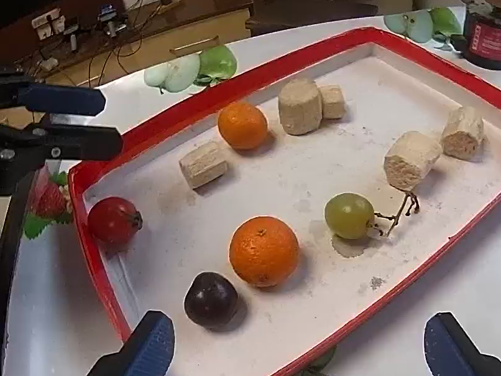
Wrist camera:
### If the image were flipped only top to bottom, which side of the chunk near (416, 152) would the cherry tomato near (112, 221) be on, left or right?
Left.

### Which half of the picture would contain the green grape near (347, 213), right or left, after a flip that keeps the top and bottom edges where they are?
Left.

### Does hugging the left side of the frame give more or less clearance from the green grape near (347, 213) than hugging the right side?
More.

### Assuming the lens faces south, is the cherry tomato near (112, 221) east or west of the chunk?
East.

